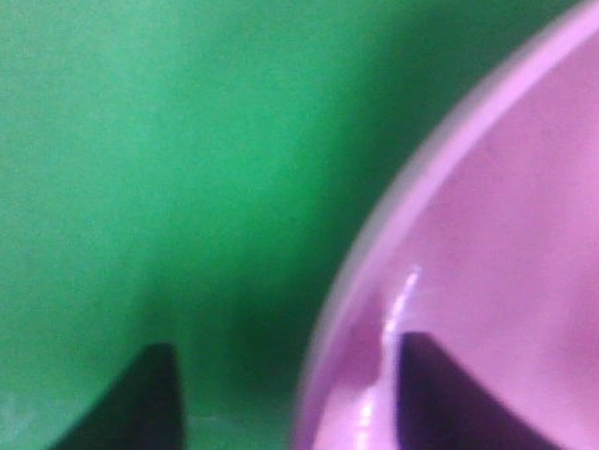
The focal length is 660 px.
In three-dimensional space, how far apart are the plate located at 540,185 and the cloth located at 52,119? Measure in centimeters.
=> Straight-line distance, the plate located at 540,185 to the cloth located at 52,119: 8.1 cm.
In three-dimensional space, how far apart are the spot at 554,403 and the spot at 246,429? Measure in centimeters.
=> Straight-line distance, the spot at 554,403 to the spot at 246,429: 6.0 cm.
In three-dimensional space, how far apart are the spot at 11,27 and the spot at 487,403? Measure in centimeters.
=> Straight-line distance, the spot at 11,27 to the spot at 487,403: 9.0 cm.
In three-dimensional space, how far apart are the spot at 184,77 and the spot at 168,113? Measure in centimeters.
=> Straight-line distance, the spot at 184,77 to the spot at 168,113: 0.6 cm.
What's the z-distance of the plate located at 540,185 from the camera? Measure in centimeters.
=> From the lens, the plate located at 540,185 is about 11.2 cm away.
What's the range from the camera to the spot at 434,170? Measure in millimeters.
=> The spot at 434,170 lies at roughly 110 mm from the camera.
